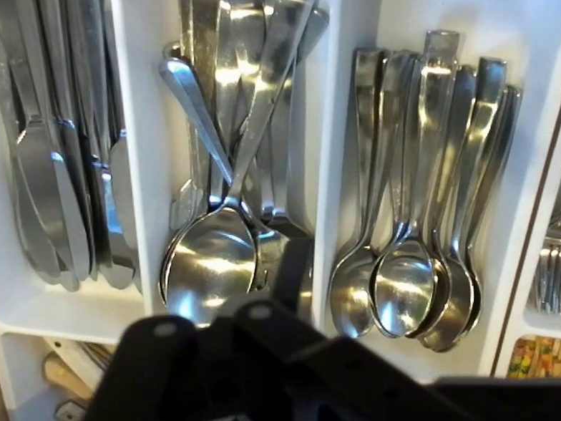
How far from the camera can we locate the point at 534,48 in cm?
27.6

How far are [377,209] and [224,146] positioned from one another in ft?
0.348

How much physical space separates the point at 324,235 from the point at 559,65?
16.5cm

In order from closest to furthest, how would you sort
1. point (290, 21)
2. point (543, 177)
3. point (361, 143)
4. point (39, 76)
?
point (543, 177) → point (290, 21) → point (361, 143) → point (39, 76)

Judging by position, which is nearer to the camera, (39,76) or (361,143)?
(361,143)

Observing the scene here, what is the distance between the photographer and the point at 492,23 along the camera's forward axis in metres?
0.283

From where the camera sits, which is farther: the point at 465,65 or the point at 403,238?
the point at 403,238

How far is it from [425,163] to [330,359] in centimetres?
24.8

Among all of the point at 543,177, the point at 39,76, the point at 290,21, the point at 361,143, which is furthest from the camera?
the point at 39,76

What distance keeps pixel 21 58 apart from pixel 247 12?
148 mm

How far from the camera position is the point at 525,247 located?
0.982 feet

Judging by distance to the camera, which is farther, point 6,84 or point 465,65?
point 6,84

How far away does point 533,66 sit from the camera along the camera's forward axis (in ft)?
0.912

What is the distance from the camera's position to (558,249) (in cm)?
31.8

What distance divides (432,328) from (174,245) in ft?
0.606

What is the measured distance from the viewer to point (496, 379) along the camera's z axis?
94 millimetres

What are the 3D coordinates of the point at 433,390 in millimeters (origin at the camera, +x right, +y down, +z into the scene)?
(25, 29, 82)

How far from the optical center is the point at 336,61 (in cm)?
28.1

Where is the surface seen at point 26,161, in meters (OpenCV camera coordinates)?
(-0.168, -0.033, 0.379)

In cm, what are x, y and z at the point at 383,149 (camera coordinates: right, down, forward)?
(6.5, -3.8, 32.2)

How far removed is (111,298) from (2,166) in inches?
4.80

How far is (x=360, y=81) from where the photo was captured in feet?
1.010

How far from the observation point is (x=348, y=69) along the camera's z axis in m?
0.301
